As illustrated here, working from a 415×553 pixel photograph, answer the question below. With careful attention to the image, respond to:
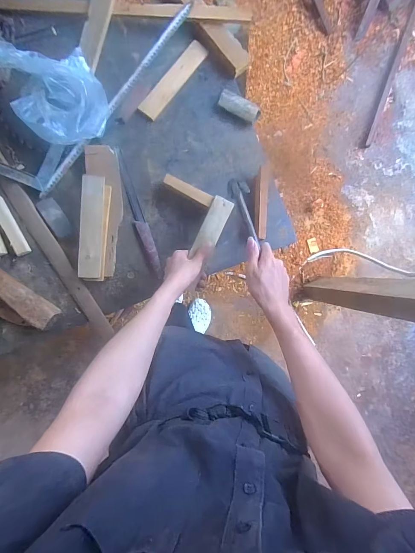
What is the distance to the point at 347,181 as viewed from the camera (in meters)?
1.547

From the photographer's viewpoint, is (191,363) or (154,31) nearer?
(191,363)

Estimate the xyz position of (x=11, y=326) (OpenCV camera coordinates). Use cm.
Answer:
(-45.4, 11.6, 69.0)

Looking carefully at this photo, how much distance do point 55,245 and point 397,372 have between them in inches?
66.89

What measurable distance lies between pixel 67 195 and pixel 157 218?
217 millimetres

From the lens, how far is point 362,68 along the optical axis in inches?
62.19

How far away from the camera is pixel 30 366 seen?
1.362 m

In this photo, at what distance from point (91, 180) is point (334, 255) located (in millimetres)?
1226

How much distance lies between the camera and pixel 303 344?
488 mm

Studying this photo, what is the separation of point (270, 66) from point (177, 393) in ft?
5.473

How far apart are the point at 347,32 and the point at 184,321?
1764mm

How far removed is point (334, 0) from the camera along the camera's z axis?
152.0 centimetres

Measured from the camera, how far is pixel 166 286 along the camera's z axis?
0.568 m

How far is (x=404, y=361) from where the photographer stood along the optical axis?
5.150 feet

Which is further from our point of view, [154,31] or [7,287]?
[154,31]

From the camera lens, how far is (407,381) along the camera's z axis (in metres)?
1.564

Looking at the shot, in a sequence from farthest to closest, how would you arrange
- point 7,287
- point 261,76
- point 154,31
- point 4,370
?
point 261,76, point 4,370, point 154,31, point 7,287

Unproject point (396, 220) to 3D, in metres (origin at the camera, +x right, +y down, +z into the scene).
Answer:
(0.994, -0.294, 1.571)

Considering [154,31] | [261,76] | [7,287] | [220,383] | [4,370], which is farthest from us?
[261,76]

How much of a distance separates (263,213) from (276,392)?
0.404 metres

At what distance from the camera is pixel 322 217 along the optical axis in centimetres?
151.2

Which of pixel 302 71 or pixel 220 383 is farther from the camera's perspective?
pixel 302 71

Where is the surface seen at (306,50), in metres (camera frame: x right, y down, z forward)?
(0.508, -1.163, 1.529)
